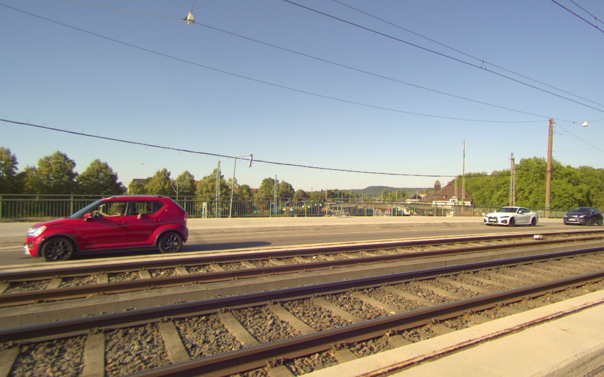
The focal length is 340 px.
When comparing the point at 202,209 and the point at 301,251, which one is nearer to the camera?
the point at 301,251

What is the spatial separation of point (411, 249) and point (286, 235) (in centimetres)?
542

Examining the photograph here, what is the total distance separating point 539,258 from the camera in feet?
26.3

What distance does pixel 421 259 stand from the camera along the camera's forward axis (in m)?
6.89

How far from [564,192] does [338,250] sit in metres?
56.2

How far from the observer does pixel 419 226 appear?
1852 centimetres

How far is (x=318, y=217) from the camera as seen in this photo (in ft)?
66.9

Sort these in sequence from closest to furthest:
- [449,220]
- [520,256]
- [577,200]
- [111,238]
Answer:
1. [520,256]
2. [111,238]
3. [449,220]
4. [577,200]

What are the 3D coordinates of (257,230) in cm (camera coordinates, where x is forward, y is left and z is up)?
(1500, 197, -180)

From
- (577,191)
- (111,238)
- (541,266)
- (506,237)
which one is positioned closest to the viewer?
(541,266)

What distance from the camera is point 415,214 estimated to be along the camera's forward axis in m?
26.7

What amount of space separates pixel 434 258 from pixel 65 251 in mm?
9318

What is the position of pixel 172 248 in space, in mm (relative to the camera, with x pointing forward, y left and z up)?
(9761, 3681, -1642)

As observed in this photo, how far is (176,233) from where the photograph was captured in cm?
924

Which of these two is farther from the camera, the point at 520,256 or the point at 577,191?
the point at 577,191

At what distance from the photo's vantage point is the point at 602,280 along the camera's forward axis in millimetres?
5962

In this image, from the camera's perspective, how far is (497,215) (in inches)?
920

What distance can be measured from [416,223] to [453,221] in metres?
3.95

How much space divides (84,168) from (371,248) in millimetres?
75685

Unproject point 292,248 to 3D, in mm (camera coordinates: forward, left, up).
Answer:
(8265, 234, -1404)

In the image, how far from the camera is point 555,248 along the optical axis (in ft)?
27.9

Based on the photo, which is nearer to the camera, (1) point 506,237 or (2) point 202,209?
(2) point 202,209

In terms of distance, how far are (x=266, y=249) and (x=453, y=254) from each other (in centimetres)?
421
